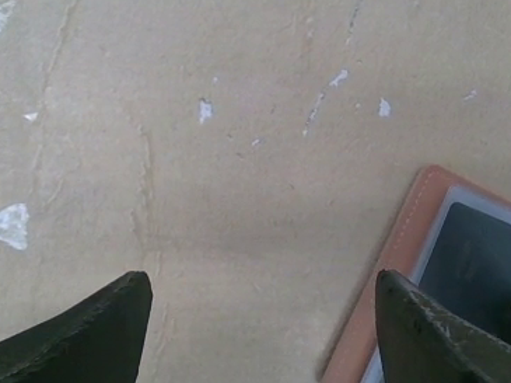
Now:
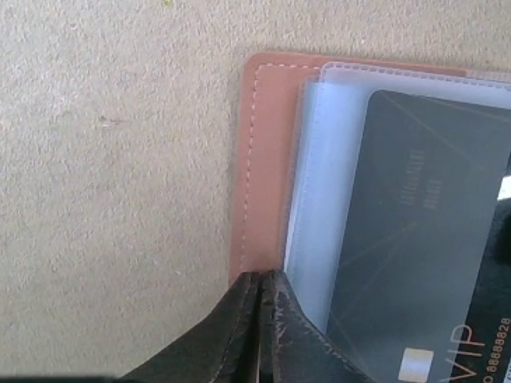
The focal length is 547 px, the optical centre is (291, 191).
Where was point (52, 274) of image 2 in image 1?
[322, 303]
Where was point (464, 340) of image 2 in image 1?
out of view
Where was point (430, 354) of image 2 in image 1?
out of view
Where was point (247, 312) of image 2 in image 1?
on the gripper
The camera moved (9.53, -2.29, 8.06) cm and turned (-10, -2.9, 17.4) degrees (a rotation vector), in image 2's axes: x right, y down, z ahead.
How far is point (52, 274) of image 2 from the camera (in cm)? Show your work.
In image 1: (322, 303)
Lens distortion: small
With the camera's turn undone = (322, 303) rotated by (10, 2.9, -17.4) degrees = (366, 189)
Shift in x = 366 - 52 = 314 px
Pixels from centre = 366 - 291 = 75 px
Depth = (focal length · move right - pixels from centre · move ahead) / shift = (547 · 9.53 - 75 · 8.06) / 314 = (5212.91 - 604.5) / 314 = 4608.41 / 314 = 14.7 cm
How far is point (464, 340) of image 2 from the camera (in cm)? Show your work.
In image 1: out of view, so can't triangulate
Estimated depth ≈ 15.3 cm
